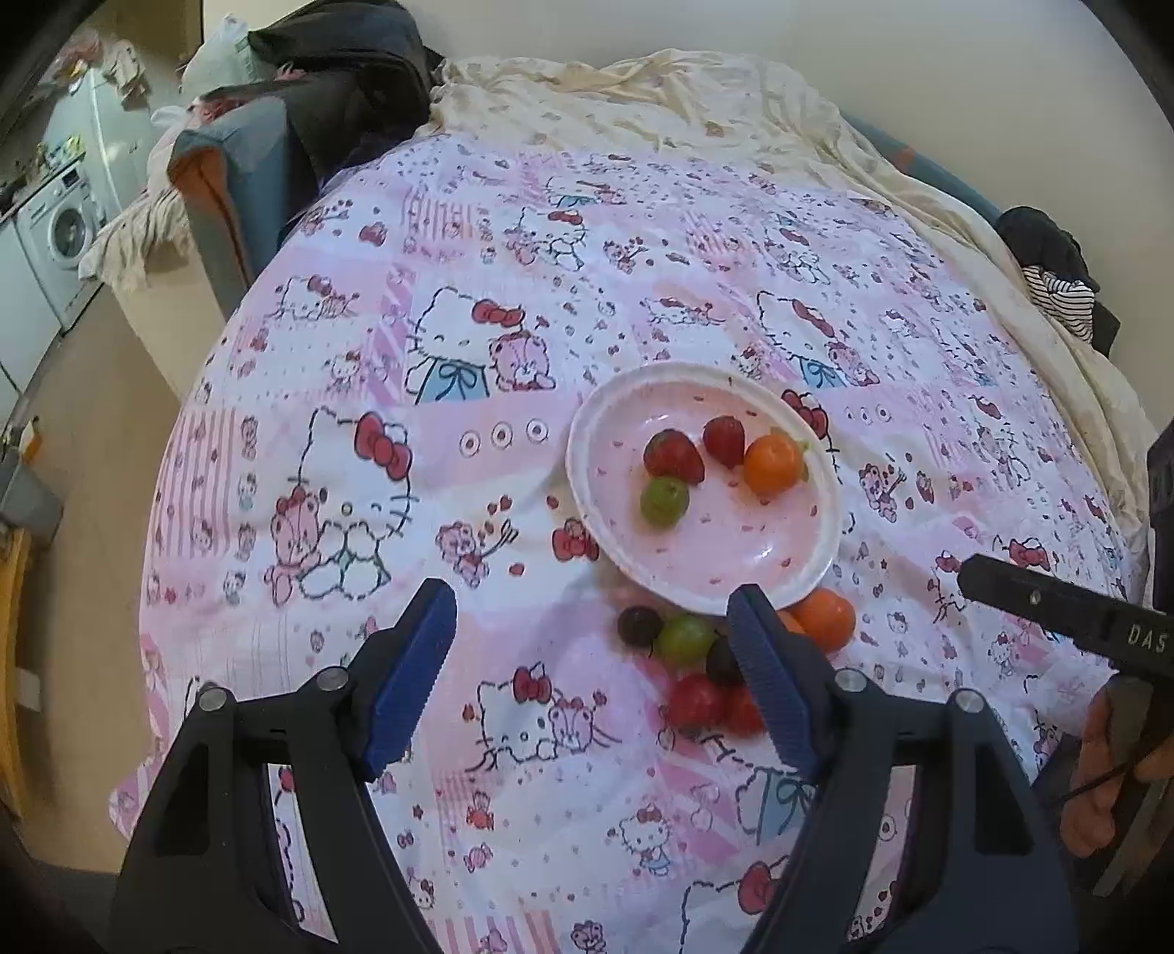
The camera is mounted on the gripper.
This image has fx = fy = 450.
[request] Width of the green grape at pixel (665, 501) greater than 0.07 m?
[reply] no
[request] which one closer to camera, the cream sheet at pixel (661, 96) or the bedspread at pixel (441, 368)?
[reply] The bedspread.
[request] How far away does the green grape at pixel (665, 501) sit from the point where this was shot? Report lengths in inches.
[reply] Estimated at 10.8 in.
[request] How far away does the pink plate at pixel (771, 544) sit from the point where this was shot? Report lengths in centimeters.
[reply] The depth is 29.2 cm.
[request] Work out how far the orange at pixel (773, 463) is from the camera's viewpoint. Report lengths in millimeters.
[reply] Roughly 294 mm.
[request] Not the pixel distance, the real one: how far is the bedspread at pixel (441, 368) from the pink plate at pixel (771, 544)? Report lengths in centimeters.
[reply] My estimate is 26.5 cm.
